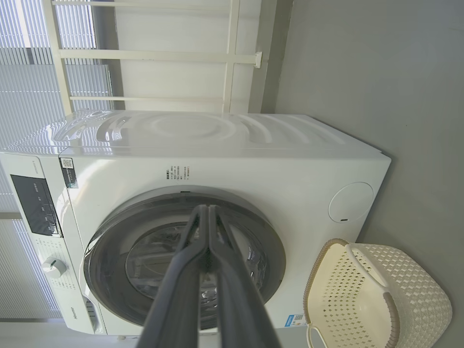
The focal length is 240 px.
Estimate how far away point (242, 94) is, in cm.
122.7
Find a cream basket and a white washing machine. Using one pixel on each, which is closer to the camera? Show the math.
Cream basket: pixel (416, 290), depth ≈ 34.4 cm
White washing machine: pixel (259, 159), depth ≈ 43.7 cm
Compare the depths: 34.4 < 43.7
Answer: cream basket
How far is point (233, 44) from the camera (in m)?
1.111
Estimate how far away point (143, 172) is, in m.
0.450
